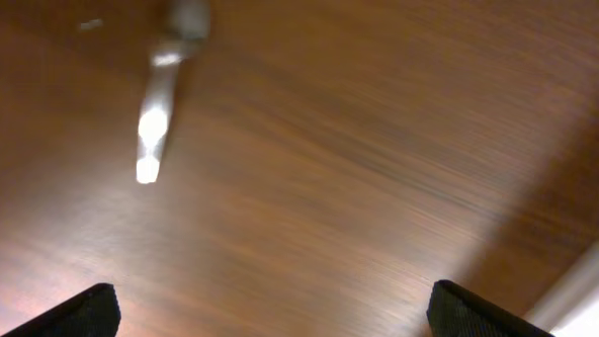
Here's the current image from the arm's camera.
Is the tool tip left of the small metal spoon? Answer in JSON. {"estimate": false}
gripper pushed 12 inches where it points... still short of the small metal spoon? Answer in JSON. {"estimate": false}
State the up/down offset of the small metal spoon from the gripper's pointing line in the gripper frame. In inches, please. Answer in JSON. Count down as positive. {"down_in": -2.6}
